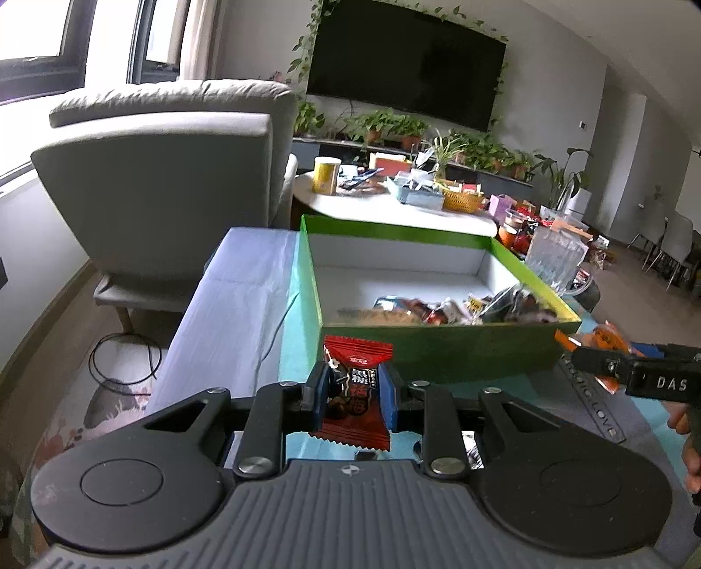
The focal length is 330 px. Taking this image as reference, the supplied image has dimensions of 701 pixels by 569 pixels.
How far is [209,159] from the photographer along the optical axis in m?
0.522

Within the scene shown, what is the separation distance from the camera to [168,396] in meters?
0.221

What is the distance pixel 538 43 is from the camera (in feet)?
6.730

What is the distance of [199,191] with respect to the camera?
585mm

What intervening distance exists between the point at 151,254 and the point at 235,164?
388 millimetres

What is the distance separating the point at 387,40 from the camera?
6.647 feet

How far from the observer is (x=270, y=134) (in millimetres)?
524

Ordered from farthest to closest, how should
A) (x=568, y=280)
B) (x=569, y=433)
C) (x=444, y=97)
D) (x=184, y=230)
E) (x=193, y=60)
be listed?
(x=444, y=97)
(x=193, y=60)
(x=184, y=230)
(x=568, y=280)
(x=569, y=433)

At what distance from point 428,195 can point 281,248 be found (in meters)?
0.756

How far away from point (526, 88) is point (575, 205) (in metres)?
1.285

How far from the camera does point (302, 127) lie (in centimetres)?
224.8

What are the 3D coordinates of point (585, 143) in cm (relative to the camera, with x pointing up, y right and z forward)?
(168.9, 262.4, 269.1)

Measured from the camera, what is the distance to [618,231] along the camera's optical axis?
11.147 ft

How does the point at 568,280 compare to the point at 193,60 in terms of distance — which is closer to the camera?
the point at 568,280

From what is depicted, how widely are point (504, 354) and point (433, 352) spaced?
82mm

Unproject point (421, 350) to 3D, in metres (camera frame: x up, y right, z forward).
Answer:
(-0.044, 0.056, 0.253)

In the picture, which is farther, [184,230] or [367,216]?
[367,216]

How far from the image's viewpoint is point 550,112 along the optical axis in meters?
2.474

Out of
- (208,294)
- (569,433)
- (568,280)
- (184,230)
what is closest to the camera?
(569,433)

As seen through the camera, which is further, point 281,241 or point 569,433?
point 281,241

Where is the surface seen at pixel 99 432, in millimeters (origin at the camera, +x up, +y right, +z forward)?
(-360, -653, 613)

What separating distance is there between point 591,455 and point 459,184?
1249 mm

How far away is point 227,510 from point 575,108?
3948 mm
